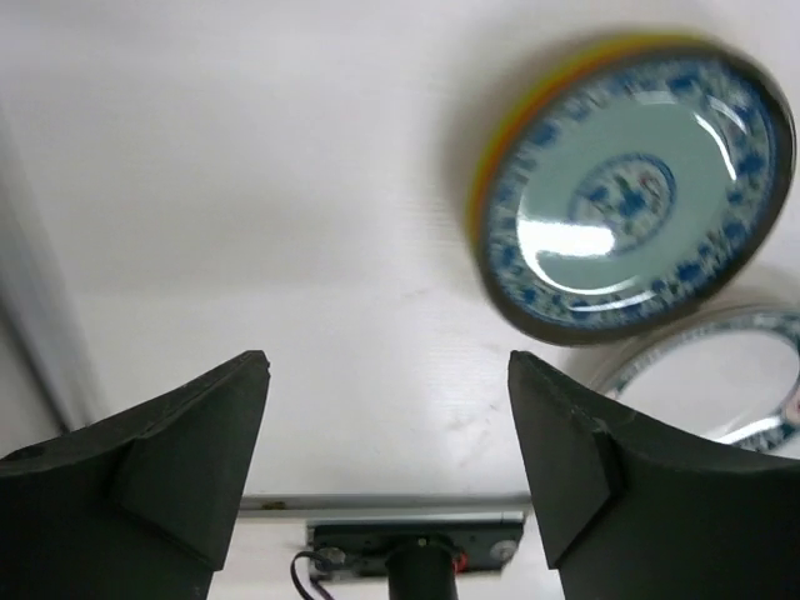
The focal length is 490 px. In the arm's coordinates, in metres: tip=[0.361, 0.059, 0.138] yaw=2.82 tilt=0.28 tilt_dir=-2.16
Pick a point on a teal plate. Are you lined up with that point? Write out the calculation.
Teal plate: at (638, 199)
Going straight down, the gripper lands at: (373, 196)
Gap right in the image ≈ 0.127 m
Gap up in the image ≈ 0.005 m
Image right, in the arm's axes = (cos(yaw), sin(yaw)) = (cos(2.82), sin(2.82)) = (-0.949, 0.316)
Image up, in the arm's axes = (-sin(yaw), cos(yaw)) = (-0.316, -0.949)
Move = gap right × image right + gap up × image up = 0.127 × (-0.949, 0.316) + 0.005 × (-0.316, -0.949) = (-0.122, 0.035) m
New position = tip + move = (0.361, 0.059) + (-0.122, 0.035) = (0.239, 0.094) m
Length of the move = √((-0.122)² + 0.035²) = 0.127 m
Lined up (within 0.02 m)? 0.127 ≥ 0.02, so no
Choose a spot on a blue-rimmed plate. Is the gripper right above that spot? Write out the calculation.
Blue-rimmed plate: at (718, 389)
Going straight down, the gripper lands at: (373, 196)
Gap right in the image ≈ 0.248 m
Gap up in the image ≈ -0.159 m
Image right, in the arm's axes = (cos(yaw), sin(yaw)) = (cos(2.82), sin(2.82)) = (-0.949, 0.316)
Image up, in the arm's axes = (-sin(yaw), cos(yaw)) = (-0.316, -0.949)
Move = gap right × image right + gap up × image up = 0.248 × (-0.949, 0.316) + (-0.159) × (-0.316, -0.949) = (-0.185, 0.229) m
New position = tip + move = (0.361, 0.059) + (-0.185, 0.229) = (0.176, 0.288) m
Length of the move = √((-0.185)² + 0.229²) = 0.294 m
Lined up (within 0.02 m)? 0.294 ≥ 0.02, so no
